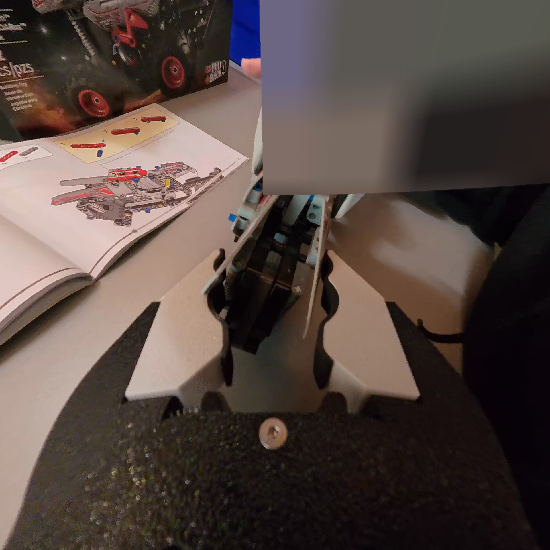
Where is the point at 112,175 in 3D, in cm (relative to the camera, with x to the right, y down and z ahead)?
(-13.9, -8.5, 19.7)

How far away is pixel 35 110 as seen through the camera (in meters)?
0.184

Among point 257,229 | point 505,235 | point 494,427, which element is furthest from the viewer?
point 505,235

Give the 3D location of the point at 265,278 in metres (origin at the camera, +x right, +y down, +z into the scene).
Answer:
(-0.005, 0.002, 0.110)

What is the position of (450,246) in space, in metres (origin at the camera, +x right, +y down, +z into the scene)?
(0.212, -0.034, 0.279)

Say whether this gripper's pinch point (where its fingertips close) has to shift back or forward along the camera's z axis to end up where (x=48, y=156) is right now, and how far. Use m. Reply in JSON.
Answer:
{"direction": "forward", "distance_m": 0.031}

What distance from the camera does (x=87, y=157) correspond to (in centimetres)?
19.9

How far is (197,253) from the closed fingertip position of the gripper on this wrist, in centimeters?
7.0

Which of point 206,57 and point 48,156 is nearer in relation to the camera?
point 48,156

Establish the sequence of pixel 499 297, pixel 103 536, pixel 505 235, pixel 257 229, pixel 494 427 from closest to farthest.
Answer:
1. pixel 103 536
2. pixel 257 229
3. pixel 494 427
4. pixel 499 297
5. pixel 505 235

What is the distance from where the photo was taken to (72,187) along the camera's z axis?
0.175 metres

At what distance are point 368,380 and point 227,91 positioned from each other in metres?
0.397

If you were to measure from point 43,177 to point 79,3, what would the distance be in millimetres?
130

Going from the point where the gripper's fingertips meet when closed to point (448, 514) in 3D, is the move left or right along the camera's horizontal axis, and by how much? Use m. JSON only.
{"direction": "right", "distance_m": 0.030}

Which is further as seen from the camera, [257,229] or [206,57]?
[206,57]

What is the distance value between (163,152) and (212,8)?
17.5 cm

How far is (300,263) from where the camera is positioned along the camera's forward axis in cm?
12.3

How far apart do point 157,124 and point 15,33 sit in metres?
0.106

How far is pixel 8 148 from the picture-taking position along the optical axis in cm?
17.5

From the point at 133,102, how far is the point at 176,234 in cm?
17.2

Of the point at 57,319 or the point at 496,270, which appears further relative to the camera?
the point at 496,270

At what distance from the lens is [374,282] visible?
8.64 inches

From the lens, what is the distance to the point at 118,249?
159 millimetres

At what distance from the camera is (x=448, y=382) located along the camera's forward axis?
64mm

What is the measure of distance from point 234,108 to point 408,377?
35.7 cm

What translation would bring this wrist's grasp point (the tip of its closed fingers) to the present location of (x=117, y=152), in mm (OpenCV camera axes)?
(-146, -99, 61)

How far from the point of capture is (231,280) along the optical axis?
0.114 m
